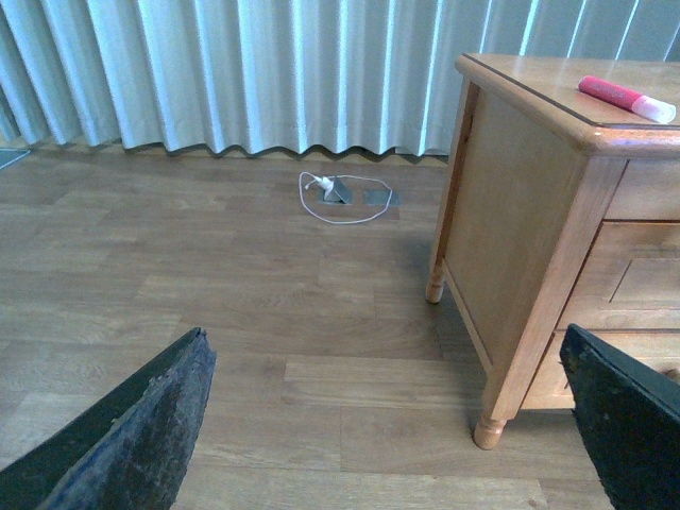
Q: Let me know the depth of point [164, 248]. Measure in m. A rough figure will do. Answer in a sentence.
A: The depth of point [164, 248] is 1.14 meters.
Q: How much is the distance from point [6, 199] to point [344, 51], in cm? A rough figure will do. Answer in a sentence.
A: The estimated distance from point [344, 51] to point [6, 199] is 122 centimeters.
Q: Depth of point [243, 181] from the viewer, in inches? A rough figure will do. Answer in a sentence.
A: Measured from the camera, point [243, 181] is 60 inches away.
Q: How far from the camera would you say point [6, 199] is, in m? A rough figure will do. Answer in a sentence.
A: Point [6, 199] is at a depth of 1.37 meters.
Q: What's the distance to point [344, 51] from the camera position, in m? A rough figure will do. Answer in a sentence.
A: Point [344, 51] lies at roughly 1.45 meters from the camera.
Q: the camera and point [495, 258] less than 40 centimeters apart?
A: No.
